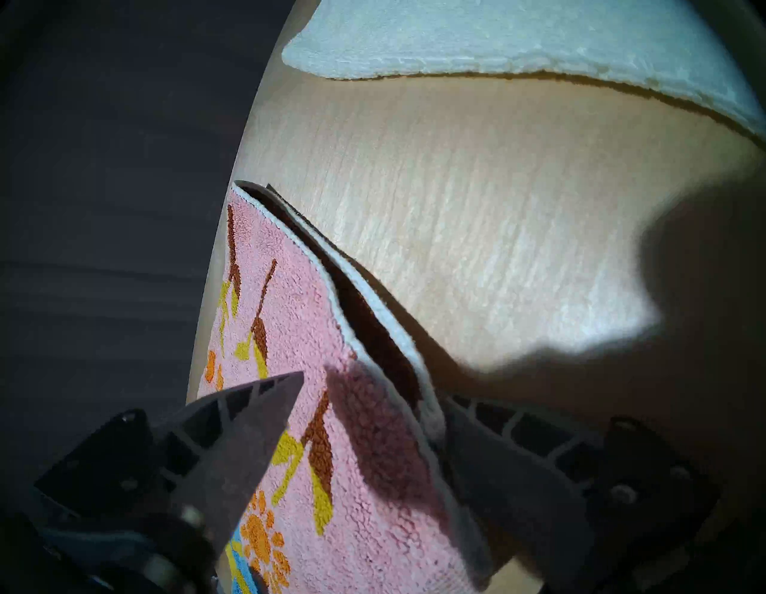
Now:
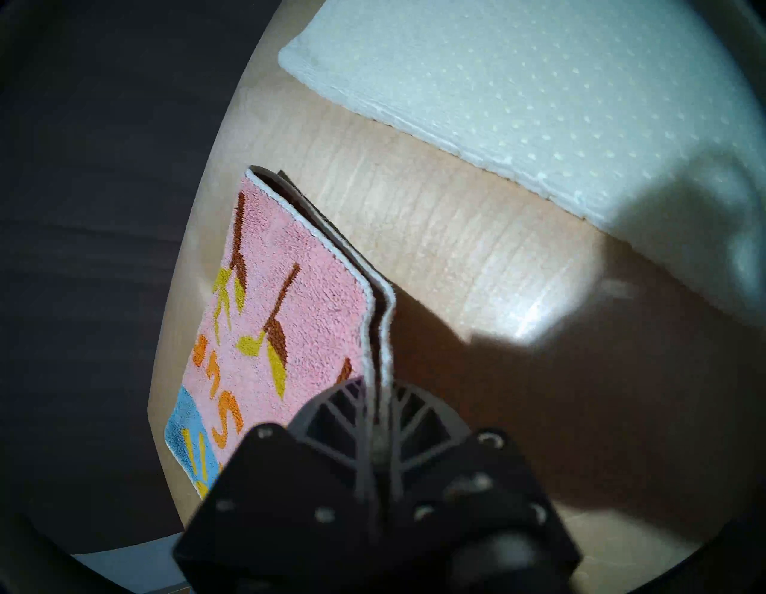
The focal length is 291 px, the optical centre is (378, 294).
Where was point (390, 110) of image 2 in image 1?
[392, 55]
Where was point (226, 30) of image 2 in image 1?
[248, 74]
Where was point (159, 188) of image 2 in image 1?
[196, 230]
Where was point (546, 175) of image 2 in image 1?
[588, 46]
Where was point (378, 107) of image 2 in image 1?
[380, 58]
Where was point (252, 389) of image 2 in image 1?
hidden
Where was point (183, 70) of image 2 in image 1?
[211, 114]
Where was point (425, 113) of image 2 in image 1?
[431, 41]
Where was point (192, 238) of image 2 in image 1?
[217, 261]
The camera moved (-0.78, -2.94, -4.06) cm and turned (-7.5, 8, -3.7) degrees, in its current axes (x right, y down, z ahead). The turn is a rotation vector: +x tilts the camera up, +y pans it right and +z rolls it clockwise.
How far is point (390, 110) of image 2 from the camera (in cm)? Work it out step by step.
Same point in image 1: (392, 55)
Lens distortion: too large to triangulate
Depth by eye ~ 14.9 cm
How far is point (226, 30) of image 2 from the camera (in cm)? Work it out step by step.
Same point in image 1: (248, 74)
Lens distortion: too large to triangulate
Depth by eye ~ 59.3 cm
